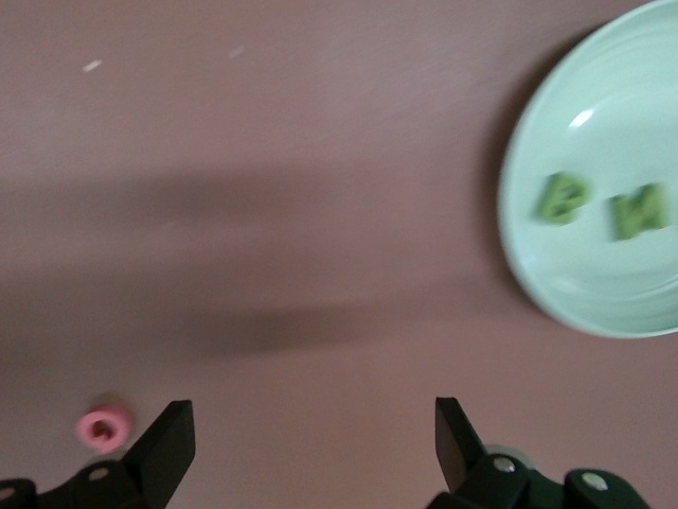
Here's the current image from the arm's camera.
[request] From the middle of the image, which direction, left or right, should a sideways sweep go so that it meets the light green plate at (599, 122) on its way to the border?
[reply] Right
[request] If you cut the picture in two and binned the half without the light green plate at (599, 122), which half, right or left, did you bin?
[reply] Left
